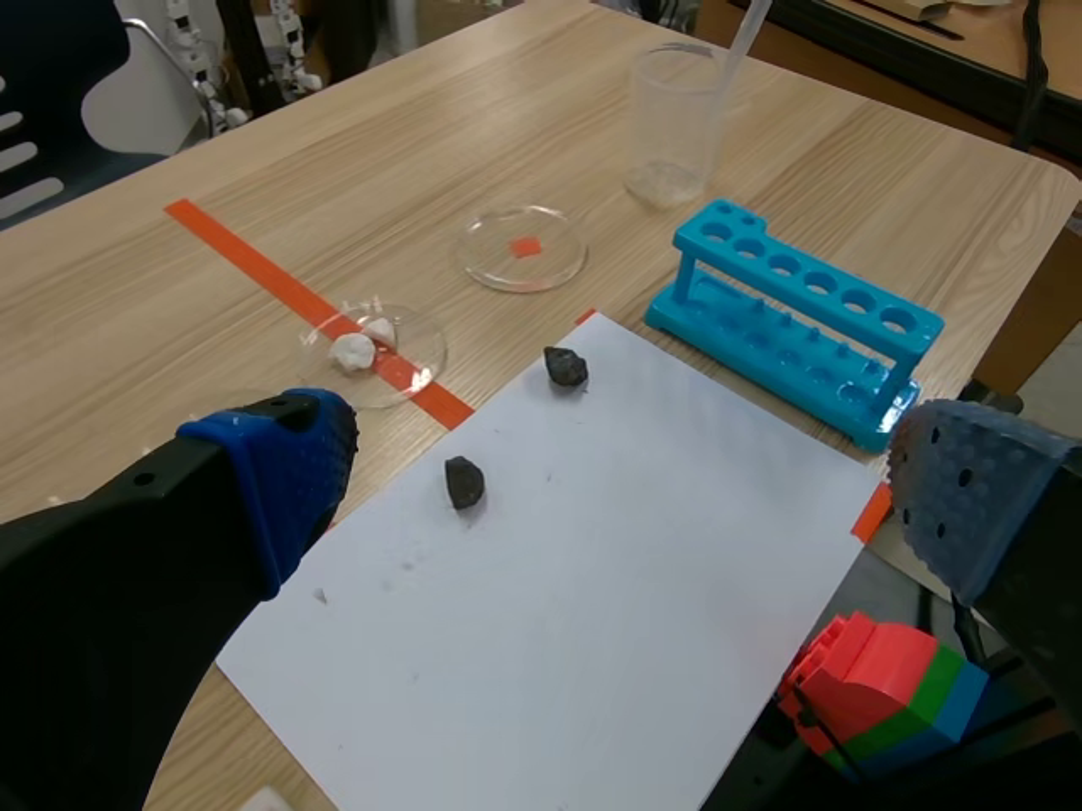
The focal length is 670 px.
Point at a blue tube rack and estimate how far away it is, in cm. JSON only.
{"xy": [839, 384], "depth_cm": 38.9}
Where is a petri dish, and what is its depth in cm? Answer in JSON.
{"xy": [519, 249], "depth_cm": 47.9}
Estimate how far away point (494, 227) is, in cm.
49.4
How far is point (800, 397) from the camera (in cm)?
38.4
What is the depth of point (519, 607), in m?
0.313
